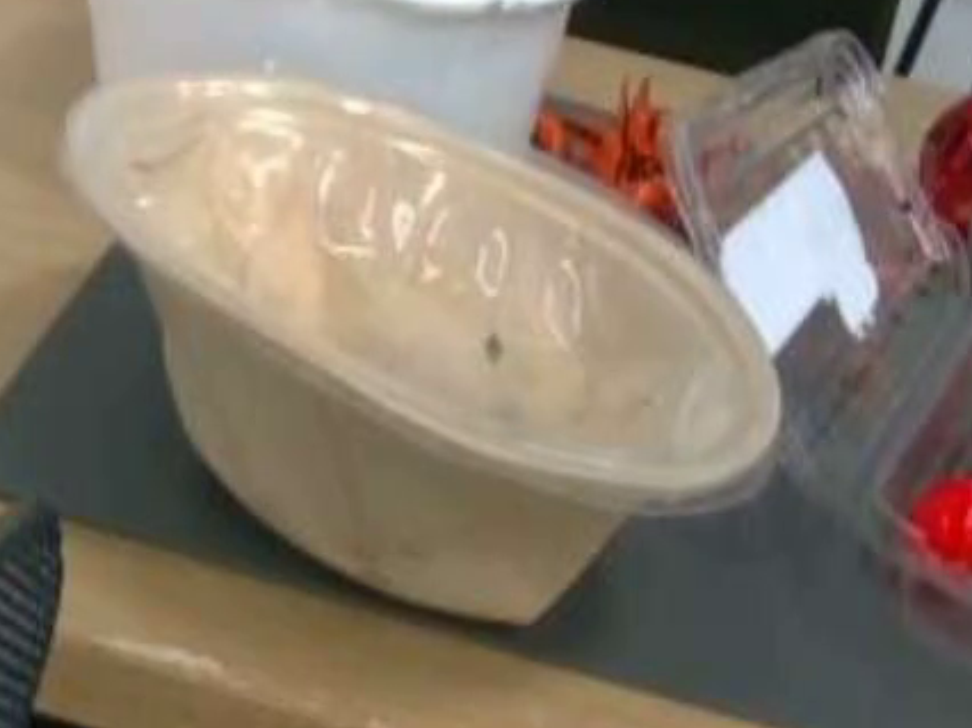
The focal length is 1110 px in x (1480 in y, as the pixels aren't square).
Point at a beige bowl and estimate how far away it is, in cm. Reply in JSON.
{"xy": [446, 361], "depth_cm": 33.2}
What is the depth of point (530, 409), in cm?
31.8
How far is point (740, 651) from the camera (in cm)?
30.1
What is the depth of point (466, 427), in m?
0.231
